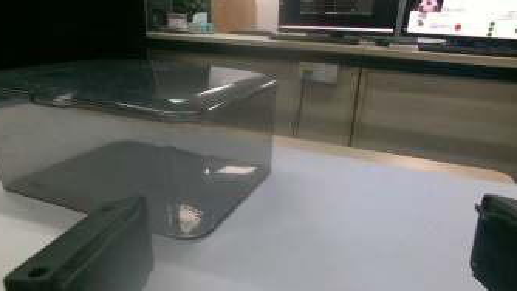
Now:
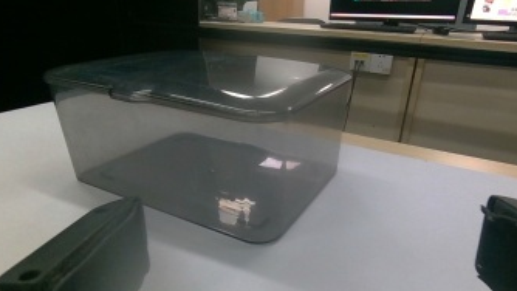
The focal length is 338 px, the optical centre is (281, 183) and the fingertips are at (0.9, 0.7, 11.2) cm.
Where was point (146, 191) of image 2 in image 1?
[79, 197]
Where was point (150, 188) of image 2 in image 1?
[83, 194]
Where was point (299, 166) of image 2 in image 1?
[226, 165]
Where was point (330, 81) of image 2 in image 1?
[255, 84]
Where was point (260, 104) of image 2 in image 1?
[182, 106]
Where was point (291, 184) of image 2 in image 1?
[218, 183]
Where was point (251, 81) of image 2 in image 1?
[177, 85]
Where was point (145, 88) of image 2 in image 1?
[68, 93]
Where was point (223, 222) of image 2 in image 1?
[153, 221]
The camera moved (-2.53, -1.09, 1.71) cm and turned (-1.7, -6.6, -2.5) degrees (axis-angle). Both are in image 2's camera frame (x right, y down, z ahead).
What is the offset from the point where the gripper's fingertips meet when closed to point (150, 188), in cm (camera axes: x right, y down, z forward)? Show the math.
Match in image 1: (83, 194)
Lens distortion: small, but the shift is too small to rely on once the turn is undone
Depth by eye: about 27.6 cm
Right of the camera = (x - centre x) * depth / focal length = (150 - 281) * 27.6 / 338 = -10.7 cm
Down from the camera = (y - centre y) * depth / focal length = (188 - 183) * 27.6 / 338 = 0.4 cm
Offset = (right, down, depth) - fingertips = (-10.7, 0.4, 27.6) - (0.9, 0.7, 11.2) = (-11.6, -0.3, 16.4) cm
Would the fingertips close on that exact spot? no
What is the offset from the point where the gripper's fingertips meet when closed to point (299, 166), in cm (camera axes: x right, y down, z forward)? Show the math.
Match in image 1: (226, 165)
Lens distortion: small
With the camera's turn undone = (226, 165) rotated by (1.7, 6.6, 2.5) degrees = (266, 154)
Parallax in x = 266 - 299 = -33 px
Pixels from centre = 266 - 281 = -15 px
Depth = (focal length * move right - pixels from centre * move ahead) / parallax = (338 * (-2.53) - (-15) * 1.71) / (-33) = (-855.14 - (-25.65)) / (-33) = -829.49 / (-33) = 25.1 cm
Right of the camera = (x - centre x) * depth / focal length = (299 - 281) * 25.1 / 338 = 1.3 cm
Down from the camera = (y - centre y) * depth / focal length = (166 - 183) * 25.1 / 338 = -1.3 cm
Offset = (right, down, depth) - fingertips = (1.3, -1.3, 25.1) - (0.9, 0.7, 11.2) = (0.4, -2.0, 13.9) cm
Would the fingertips close on that exact spot? no
